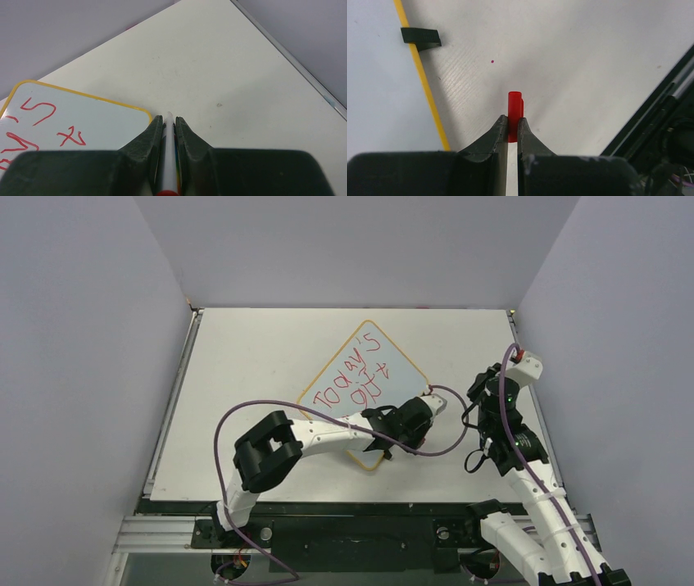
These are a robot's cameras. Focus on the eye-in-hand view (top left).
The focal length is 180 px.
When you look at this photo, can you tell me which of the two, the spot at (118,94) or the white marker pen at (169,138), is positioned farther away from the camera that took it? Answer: the spot at (118,94)
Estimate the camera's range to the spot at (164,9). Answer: 58.4 cm
